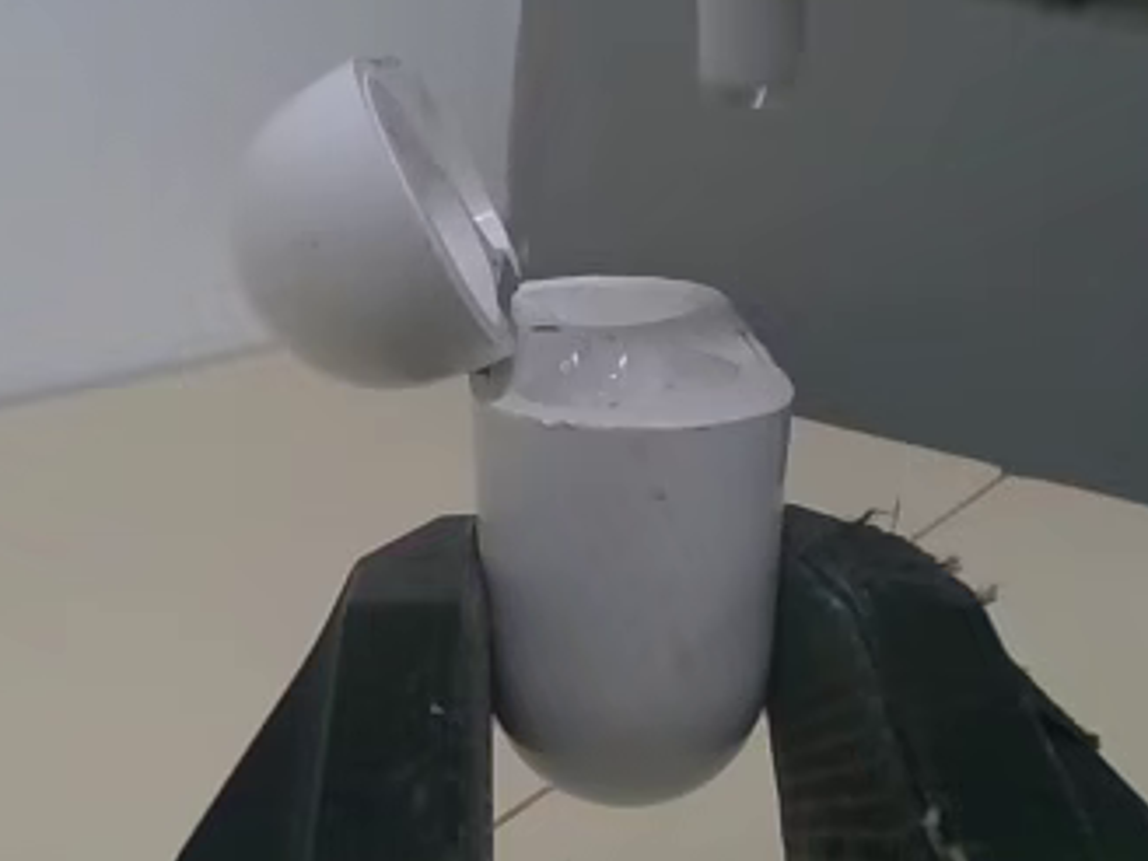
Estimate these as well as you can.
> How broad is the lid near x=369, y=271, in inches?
0.6 in
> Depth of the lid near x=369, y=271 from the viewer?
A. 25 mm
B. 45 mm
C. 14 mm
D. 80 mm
D
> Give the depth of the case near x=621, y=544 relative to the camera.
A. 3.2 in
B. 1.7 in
A
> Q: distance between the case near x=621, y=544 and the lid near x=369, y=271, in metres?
0.022 m
